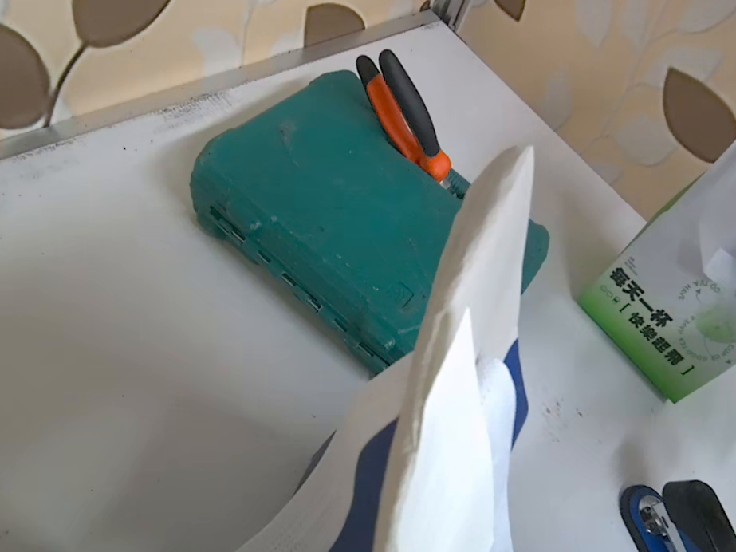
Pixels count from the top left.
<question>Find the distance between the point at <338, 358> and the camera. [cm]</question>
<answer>39.1 cm.</answer>
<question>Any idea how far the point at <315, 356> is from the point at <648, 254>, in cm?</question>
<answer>27.5 cm.</answer>
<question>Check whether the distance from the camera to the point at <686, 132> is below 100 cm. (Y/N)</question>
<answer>Y.</answer>
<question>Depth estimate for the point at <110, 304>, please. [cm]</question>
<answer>36.3 cm.</answer>
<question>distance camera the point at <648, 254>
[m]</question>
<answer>0.430 m.</answer>
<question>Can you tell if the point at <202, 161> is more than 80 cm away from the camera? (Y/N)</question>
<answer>N.</answer>
